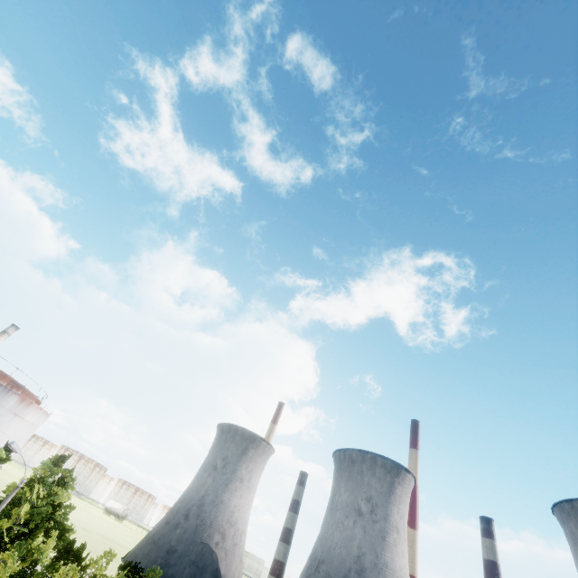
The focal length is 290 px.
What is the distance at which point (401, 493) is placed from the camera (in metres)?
78.5

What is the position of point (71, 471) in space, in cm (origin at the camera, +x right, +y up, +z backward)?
(-1852, -1559, -2464)

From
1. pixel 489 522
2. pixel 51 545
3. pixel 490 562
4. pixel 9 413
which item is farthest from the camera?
pixel 489 522

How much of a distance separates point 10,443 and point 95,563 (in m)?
9.53

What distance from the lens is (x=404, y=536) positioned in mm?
73438

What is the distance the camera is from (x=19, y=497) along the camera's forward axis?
22.2 m

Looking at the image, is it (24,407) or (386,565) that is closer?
(24,407)

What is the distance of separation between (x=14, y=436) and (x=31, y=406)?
5.14 m

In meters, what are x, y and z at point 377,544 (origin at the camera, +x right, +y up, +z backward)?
(20.97, -60.75, -68.81)

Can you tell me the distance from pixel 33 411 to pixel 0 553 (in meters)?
46.4

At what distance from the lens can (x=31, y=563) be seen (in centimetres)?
1822

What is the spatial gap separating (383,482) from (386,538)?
38.4ft

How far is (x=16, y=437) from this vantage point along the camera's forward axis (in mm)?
52750

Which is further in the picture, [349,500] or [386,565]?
[349,500]

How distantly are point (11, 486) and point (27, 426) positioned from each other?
146ft

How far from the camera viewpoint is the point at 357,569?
213 feet

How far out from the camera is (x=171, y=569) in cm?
7544

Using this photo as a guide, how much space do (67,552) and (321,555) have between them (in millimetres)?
73591

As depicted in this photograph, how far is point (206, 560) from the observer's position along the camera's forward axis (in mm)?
79188

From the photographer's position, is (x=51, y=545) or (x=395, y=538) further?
(x=395, y=538)

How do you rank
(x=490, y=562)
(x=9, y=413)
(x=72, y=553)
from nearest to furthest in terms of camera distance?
(x=72, y=553) → (x=9, y=413) → (x=490, y=562)

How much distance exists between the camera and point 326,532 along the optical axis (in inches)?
2940

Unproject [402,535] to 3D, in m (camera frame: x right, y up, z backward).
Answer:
(28.63, -62.16, -73.00)
